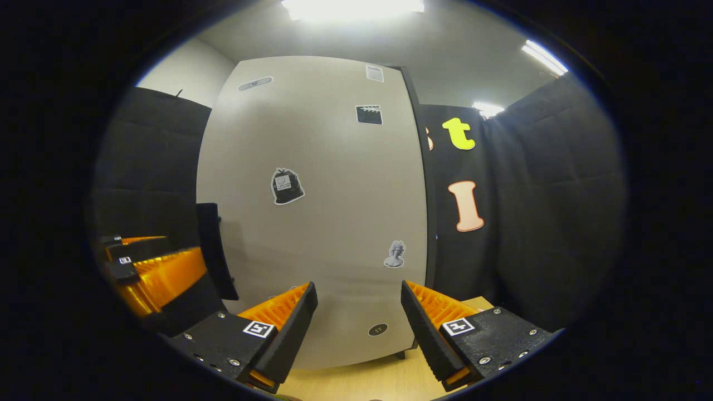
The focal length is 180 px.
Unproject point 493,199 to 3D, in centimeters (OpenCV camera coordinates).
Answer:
(67.1, -3.2, 69.4)

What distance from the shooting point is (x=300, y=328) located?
9.0 cm

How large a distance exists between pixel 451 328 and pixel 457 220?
0.781 meters

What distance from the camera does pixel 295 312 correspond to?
0.093m

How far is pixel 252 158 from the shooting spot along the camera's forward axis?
16.0 cm

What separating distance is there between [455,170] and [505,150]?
0.397 meters

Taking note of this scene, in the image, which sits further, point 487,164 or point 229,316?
point 487,164

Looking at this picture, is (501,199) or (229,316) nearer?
(229,316)

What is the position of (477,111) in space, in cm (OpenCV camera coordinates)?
(73.7, -64.9, 76.6)

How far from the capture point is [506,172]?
68.9 centimetres

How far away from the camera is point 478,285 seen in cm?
66.4

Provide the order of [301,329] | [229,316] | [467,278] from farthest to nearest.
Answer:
[467,278], [301,329], [229,316]

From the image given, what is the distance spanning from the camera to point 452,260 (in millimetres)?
704

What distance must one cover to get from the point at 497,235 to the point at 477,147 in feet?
1.708

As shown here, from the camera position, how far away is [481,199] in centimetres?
70.9

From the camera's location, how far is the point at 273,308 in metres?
0.092

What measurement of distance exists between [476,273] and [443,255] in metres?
0.230

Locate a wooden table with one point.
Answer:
(356, 381)
